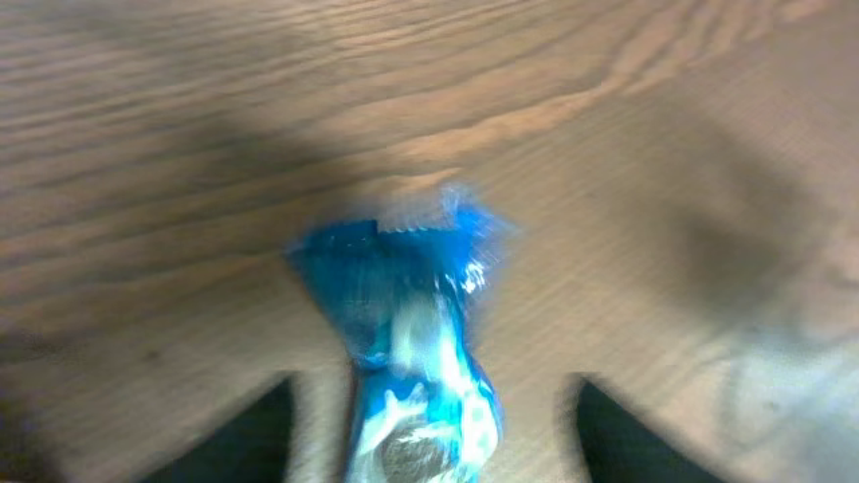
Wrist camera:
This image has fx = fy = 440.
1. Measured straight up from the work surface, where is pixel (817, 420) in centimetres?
0.0
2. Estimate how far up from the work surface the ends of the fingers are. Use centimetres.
10.7
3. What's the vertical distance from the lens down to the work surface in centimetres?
20.2
